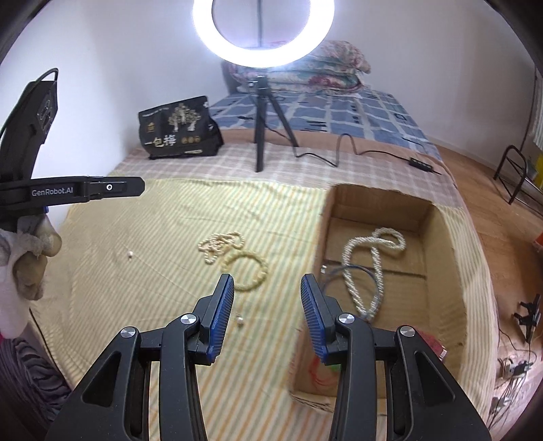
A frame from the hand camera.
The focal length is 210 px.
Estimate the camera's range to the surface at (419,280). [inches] approximately 8.5 inches
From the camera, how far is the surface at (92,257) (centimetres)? approximately 29.4 centimetres
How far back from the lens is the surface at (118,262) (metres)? approximately 0.286 metres
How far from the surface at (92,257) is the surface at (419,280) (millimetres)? approximately 544 millimetres
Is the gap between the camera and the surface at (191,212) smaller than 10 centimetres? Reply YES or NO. NO
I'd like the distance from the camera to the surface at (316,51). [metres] approximately 0.725 metres
